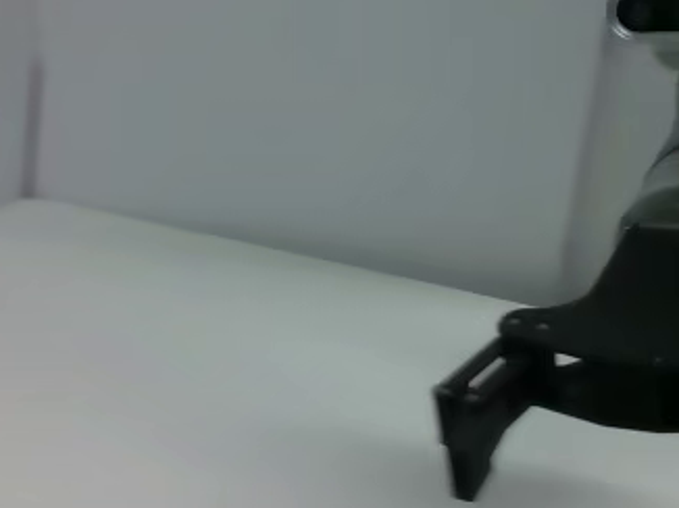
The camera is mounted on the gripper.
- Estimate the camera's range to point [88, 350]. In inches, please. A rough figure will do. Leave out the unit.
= 27
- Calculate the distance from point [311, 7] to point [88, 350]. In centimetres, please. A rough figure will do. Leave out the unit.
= 32
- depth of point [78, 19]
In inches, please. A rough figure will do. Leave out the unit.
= 36
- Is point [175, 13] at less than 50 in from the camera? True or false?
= True
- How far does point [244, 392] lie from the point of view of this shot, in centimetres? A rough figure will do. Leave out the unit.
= 66
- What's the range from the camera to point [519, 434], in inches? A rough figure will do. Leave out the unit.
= 26
